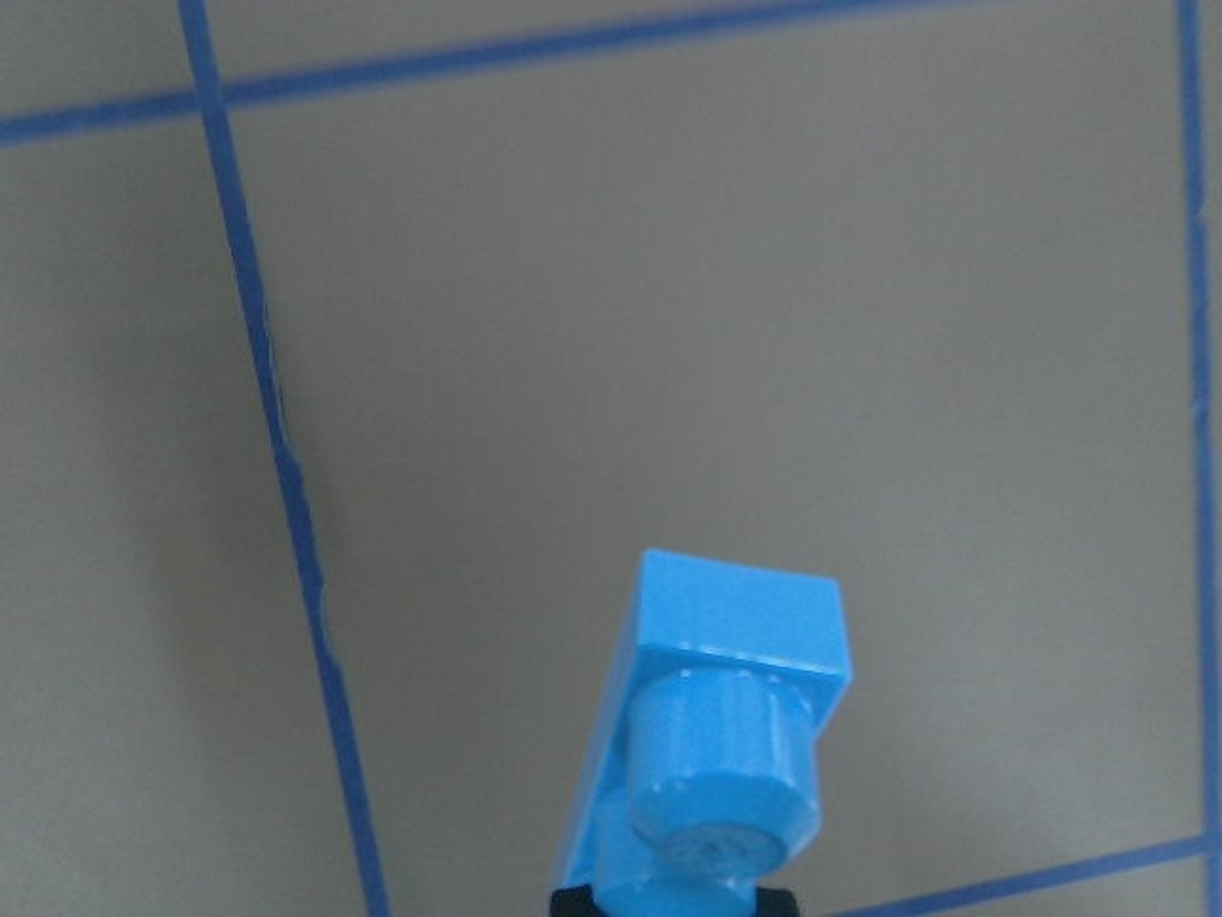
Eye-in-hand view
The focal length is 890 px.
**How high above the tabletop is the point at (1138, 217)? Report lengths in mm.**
0

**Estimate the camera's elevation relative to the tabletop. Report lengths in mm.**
376

